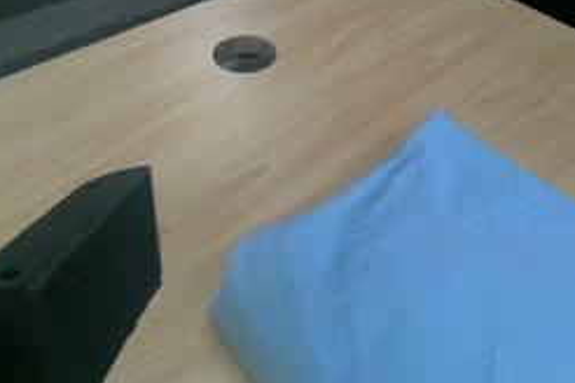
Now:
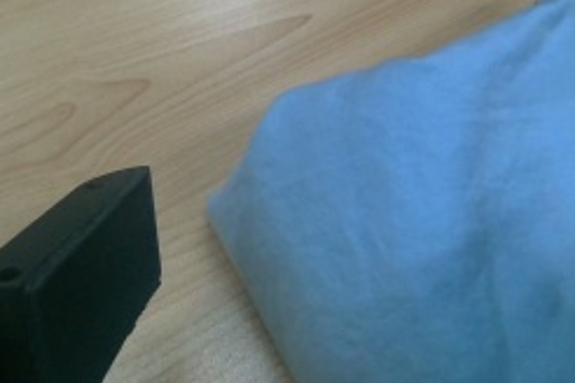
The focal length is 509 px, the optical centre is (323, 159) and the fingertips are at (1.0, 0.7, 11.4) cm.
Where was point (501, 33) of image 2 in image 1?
[358, 188]
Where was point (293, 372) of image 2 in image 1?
out of view
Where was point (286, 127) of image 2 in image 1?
[244, 259]
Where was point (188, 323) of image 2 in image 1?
[200, 378]
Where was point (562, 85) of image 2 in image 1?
[405, 207]
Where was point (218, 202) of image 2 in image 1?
[214, 302]
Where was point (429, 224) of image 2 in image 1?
[316, 303]
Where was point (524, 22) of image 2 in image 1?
[375, 176]
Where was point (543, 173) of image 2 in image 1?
[388, 265]
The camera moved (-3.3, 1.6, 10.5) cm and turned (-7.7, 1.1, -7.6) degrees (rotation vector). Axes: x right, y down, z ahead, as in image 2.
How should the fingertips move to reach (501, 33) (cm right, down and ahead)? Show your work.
Match in image 1: (358, 188)
Lens distortion: small
Corrected for the turn = (358, 188) rotated by (7.7, -1.1, 7.6) degrees = (349, 123)
Parallax in x = 349 - 501 = -152 px
Pixels from centre = 349 - 323 = 26 px
Depth = (focal length * move right - pixels from centre * move ahead) / parallax = (509 * (-3.3) - 26 * 10.5) / (-152) = (-1679.7 - 273) / (-152) = -1952.7 / (-152) = 12.8 cm
Right of the camera = (x - centre x) * depth / focal length = (501 - 323) * 12.8 / 509 = 4.5 cm
Down from the camera = (y - centre y) * depth / focal length = (33 - 159) * 12.8 / 509 = -3.2 cm
From the fingertips = (right, down, depth) - fingertips = (4.5, -3.2, 12.8) - (1.0, 0.7, 11.4) = (3.5, -3.9, 1.4) cm
Would the fingertips close on that exact spot? no
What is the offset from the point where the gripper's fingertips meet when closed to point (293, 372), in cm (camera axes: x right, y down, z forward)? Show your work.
Match in image 1: out of view, so can't triangulate
Estimated depth ≈ 12.2 cm
Right of the camera = (x - centre x) * depth / focal length = (293 - 323) * 12.2 / 509 = -0.7 cm
Down from the camera = (y - centre y) * depth / focal length = (372 - 159) * 12.2 / 509 = 5.1 cm
From the fingertips = (right, down, depth) - fingertips = (-0.7, 5.1, 12.2) - (1.0, 0.7, 11.4) = (-1.7, 4.4, 0.8) cm
Would the fingertips close on that exact spot? no
